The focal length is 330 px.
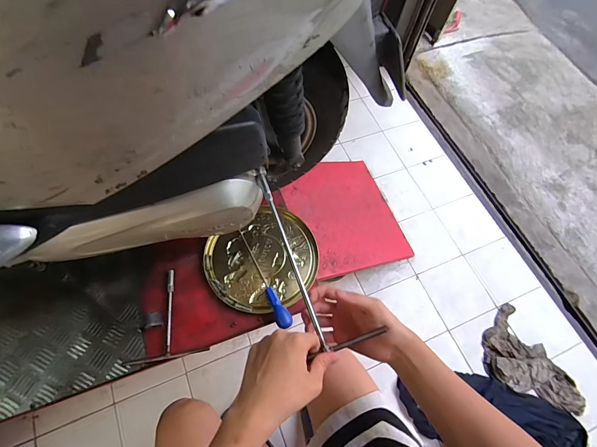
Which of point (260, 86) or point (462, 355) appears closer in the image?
point (260, 86)

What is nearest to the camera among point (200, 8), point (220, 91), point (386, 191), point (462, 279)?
point (200, 8)

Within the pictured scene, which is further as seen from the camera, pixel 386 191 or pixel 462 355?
pixel 386 191

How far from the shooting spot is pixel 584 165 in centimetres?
151.6

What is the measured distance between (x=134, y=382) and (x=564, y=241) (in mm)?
1613

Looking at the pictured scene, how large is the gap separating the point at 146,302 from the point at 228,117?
0.528m

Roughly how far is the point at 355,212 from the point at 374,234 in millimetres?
99

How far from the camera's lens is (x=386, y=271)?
1.137 meters

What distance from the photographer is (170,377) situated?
0.942 metres

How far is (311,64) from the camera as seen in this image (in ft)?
1.662

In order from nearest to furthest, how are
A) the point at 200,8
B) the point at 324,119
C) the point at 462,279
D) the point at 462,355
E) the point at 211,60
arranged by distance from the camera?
the point at 200,8
the point at 211,60
the point at 324,119
the point at 462,355
the point at 462,279

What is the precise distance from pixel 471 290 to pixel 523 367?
0.849 feet

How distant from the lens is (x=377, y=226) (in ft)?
3.832

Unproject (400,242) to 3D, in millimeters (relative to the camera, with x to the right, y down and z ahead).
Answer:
(365, 66, 1178)

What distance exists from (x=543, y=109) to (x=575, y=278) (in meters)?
0.905

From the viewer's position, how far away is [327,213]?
43.00 inches

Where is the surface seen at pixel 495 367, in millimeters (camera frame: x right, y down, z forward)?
(597, 434, 1001)

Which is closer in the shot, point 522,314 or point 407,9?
point 522,314

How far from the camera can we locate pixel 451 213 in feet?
4.213

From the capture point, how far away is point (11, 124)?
20.7 cm

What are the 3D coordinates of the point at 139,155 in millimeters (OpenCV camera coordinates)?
(-144, -61, 295)

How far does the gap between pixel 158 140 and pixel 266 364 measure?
0.263 meters

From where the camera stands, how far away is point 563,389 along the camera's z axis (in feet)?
3.260
